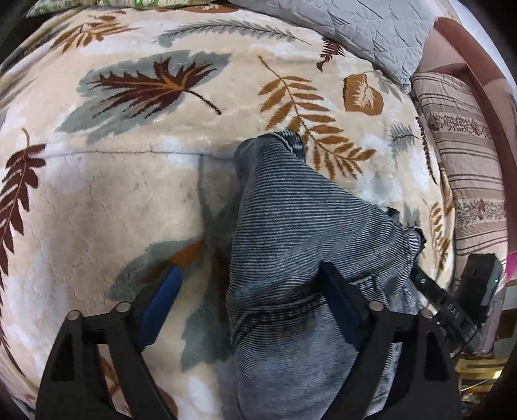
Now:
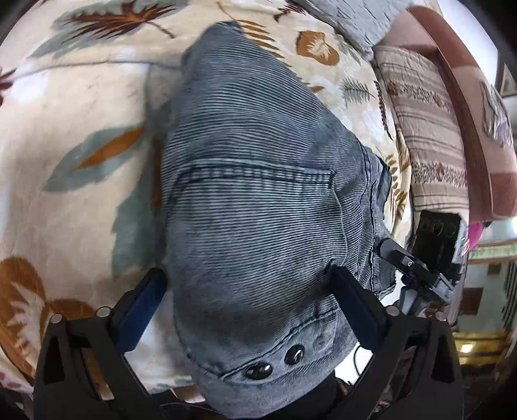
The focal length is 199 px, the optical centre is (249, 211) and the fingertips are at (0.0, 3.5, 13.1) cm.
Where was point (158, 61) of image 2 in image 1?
[207, 153]
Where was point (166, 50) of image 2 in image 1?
[214, 140]
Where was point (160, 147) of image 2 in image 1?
[223, 264]
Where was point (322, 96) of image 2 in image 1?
[373, 162]
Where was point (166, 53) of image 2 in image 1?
[215, 144]
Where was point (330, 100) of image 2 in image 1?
[381, 166]
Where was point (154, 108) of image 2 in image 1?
[212, 215]
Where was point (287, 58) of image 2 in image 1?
[338, 120]
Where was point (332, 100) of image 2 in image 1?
[384, 165]
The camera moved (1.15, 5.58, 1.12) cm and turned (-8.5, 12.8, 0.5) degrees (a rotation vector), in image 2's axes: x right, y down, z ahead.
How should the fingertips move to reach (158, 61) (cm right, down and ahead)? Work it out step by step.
Same point in image 1: (207, 153)
Lens distortion: too large to triangulate
Estimated depth ≈ 11.4 cm
Right of the camera ≈ -7.4 cm
Down from the camera ≈ -12.1 cm
Offset = (right, down, depth) − fingertips = (-7.4, -12.1, 11.4) − (0.0, 3.5, 13.1) = (-7.4, -15.6, -1.7) cm
Between the fingers? no
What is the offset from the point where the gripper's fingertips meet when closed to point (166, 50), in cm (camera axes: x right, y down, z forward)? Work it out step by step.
Same point in image 1: (214, 140)
Lens distortion: too large to triangulate
Estimated depth ≈ 11.8 cm
Right of the camera ≈ -7.1 cm
Down from the camera ≈ -13.9 cm
Offset = (right, down, depth) − fingertips = (-7.1, -13.9, 11.8) − (0.0, 3.5, 13.1) = (-7.1, -17.4, -1.3) cm
Between the fingers? no
